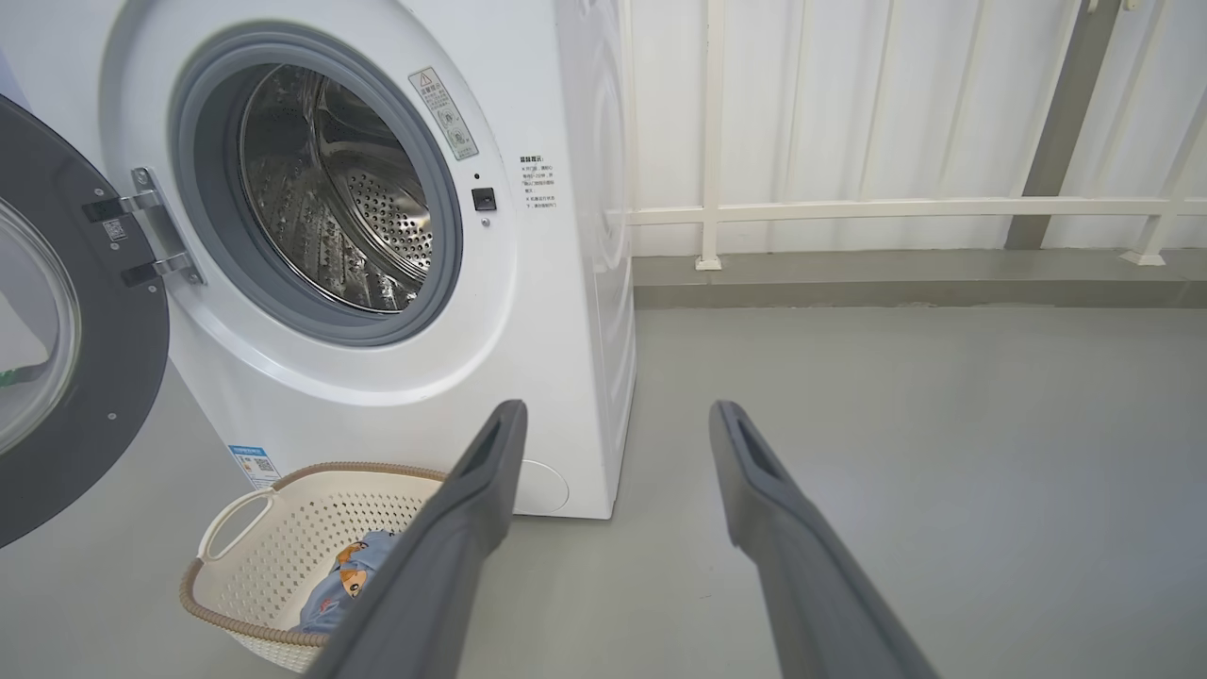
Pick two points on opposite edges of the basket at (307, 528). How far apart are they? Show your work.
Real size ≈ 22.0 cm
Endpoints: (231, 634), (356, 463)
Size in pixels = √((356 - 231)² + (634 - 463)²) = 212 px
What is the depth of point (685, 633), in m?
0.505
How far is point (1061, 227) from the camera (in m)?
1.143
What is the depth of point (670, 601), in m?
0.540
